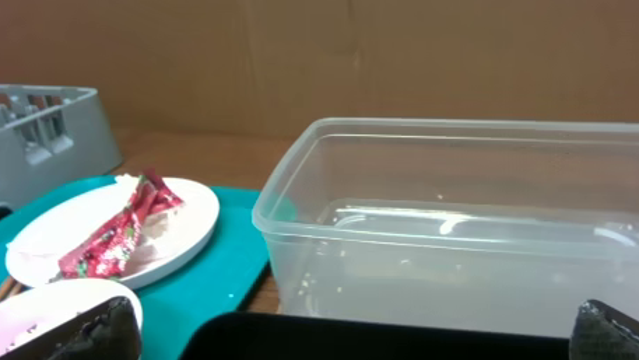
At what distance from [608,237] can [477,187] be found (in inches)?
4.90

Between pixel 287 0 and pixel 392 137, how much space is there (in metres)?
0.275

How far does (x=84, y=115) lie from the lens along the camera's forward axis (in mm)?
581

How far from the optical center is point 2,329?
0.319 m

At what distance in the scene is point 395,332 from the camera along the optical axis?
28.1 centimetres

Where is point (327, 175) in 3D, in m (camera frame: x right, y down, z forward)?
(0.009, -0.005, 0.449)

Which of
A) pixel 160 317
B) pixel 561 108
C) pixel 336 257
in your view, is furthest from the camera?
pixel 561 108

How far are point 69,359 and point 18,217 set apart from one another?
1.677 feet

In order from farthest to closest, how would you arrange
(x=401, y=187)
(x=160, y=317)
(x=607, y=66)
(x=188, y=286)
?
(x=607, y=66)
(x=401, y=187)
(x=188, y=286)
(x=160, y=317)

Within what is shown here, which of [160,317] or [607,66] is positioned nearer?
[160,317]

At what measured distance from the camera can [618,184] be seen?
15.43 inches

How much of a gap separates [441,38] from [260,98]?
27.2 centimetres

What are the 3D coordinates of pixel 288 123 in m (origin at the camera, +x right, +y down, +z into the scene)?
(-0.044, -0.083, 0.676)

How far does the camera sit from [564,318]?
0.876 feet

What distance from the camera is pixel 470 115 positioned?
23.03 inches

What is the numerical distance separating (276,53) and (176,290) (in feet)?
1.173

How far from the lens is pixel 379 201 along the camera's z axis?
463 millimetres

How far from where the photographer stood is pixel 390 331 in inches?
11.09

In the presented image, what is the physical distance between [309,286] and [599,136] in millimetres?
281

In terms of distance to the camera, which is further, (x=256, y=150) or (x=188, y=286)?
(x=256, y=150)

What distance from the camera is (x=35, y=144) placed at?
535mm

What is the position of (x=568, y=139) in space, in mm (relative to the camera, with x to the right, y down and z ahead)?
(221, -36, 385)

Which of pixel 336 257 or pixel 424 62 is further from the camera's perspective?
pixel 424 62
